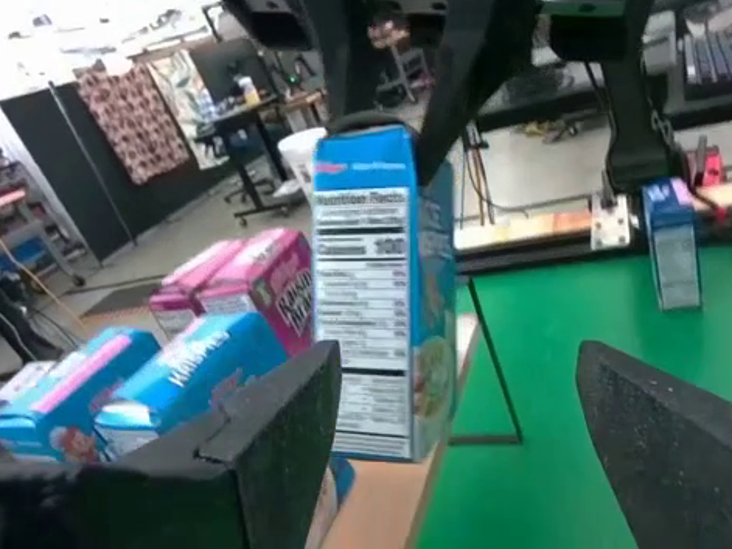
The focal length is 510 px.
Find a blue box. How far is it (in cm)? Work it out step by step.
Pixel: (670, 215)
Endpoints: (665, 179), (681, 307)
Size in the image = √((681 - 665)² + (307 - 179)²) = 129 px
Physical size ≈ 14.0 cm
Depth = focal length · physical size / size in the image = 510 · 14.0 / 129 = 55.3 cm
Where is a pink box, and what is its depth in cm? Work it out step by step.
Pixel: (173, 305)
Endpoints: (158, 321), (238, 241)
Size in the image = √((238 - 158)² + (321 - 241)²) = 113 px
Physical size ≈ 7.4 cm
Depth = focal length · physical size / size in the image = 510 · 7.4 / 113 = 33.4 cm
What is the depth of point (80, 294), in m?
4.000
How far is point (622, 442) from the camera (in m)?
0.087
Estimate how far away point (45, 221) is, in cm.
444.2
